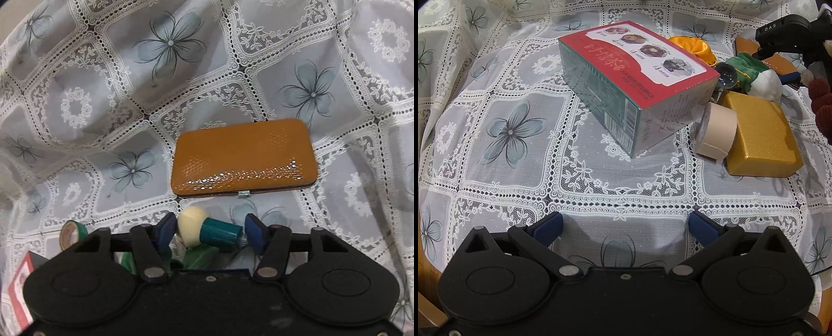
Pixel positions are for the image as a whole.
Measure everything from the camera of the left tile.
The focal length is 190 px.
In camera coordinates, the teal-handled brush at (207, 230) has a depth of 15.2 cm.
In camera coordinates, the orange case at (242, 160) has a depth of 19.4 cm.
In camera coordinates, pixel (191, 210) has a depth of 16.3 cm.
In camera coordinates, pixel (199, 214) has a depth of 15.9 cm.
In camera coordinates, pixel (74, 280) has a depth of 4.4 cm.
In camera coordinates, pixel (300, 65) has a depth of 16.3 cm.
